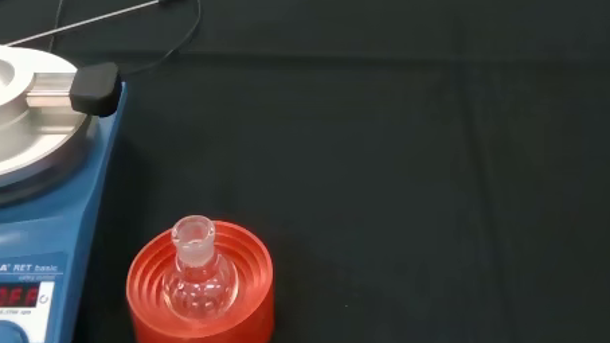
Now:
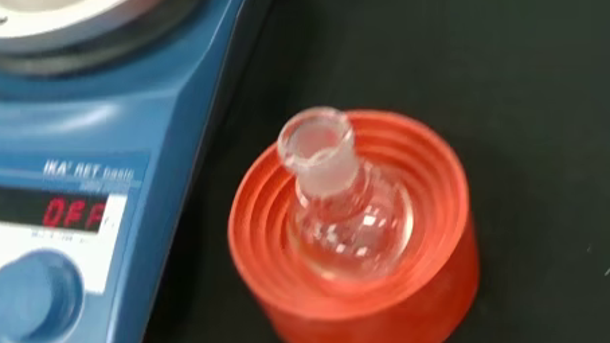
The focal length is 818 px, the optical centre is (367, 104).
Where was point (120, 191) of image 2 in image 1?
[48, 279]
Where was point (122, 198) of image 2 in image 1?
[51, 283]
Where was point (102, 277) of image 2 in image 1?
[42, 334]
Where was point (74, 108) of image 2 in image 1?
[3, 228]
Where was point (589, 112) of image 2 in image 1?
[330, 218]
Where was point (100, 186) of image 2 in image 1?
[33, 277]
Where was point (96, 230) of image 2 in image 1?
[33, 305]
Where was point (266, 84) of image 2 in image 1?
[118, 210]
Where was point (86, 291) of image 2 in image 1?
out of view
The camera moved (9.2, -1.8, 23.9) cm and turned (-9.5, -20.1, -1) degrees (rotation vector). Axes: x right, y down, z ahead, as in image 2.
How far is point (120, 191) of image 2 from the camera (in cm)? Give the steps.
In image 1: (48, 279)
Lens distortion: small
Corrected for the turn = (48, 279) rotated by (9.5, 20.1, 1) degrees = (352, 130)
Shift in x = 352 - 120 = 232 px
Pixels from centre = 352 - 367 = -15 px
Depth = (focal length * move right - pixels from centre * move ahead) / shift = (818 * 9.2 - (-15) * 23.9) / 232 = (7525.6 - (-358.5)) / 232 = 7884.1 / 232 = 34.0 cm
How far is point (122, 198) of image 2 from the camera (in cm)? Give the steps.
In image 1: (51, 283)
Lens distortion: small
Corrected for the turn = (51, 283) rotated by (9.5, 20.1, 1) degrees = (354, 134)
Shift in x = 354 - 122 = 232 px
Pixels from centre = 354 - 367 = -13 px
Depth = (focal length * move right - pixels from centre * move ahead) / shift = (818 * 9.2 - (-13) * 23.9) / 232 = (7525.6 - (-310.7)) / 232 = 7836.3 / 232 = 33.8 cm
